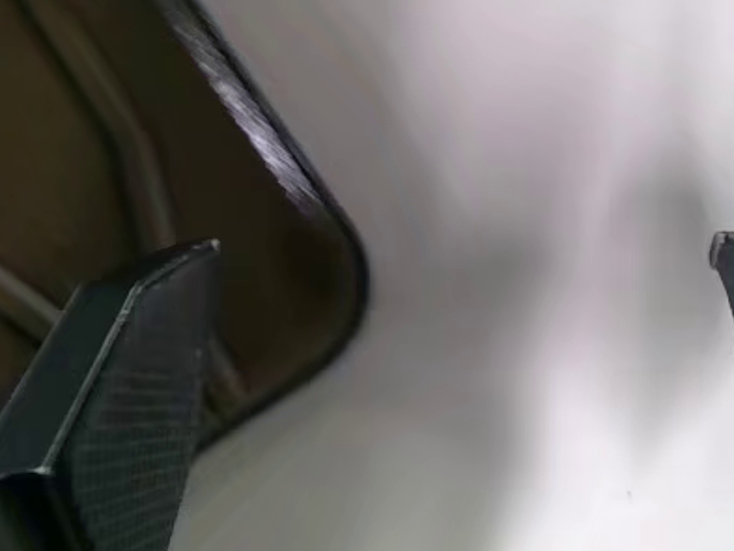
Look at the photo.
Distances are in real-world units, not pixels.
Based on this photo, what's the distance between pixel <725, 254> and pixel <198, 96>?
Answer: about 0.080 meters
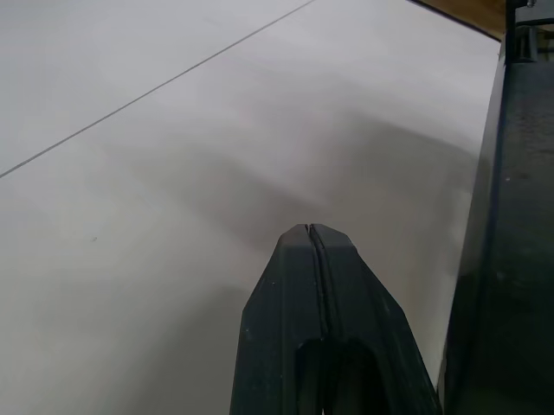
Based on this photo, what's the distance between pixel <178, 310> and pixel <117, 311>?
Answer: about 0.018 meters
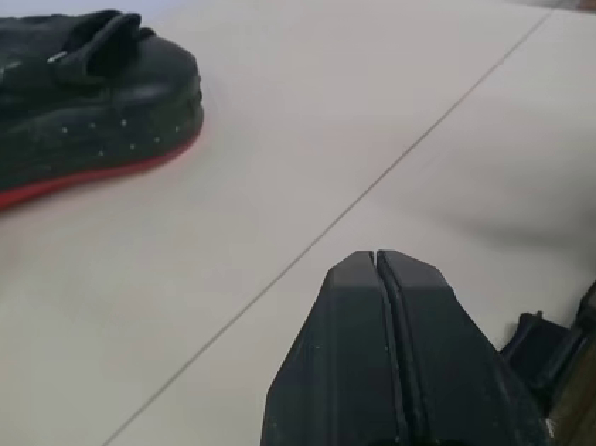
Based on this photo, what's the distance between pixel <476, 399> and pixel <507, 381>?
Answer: about 0.006 meters
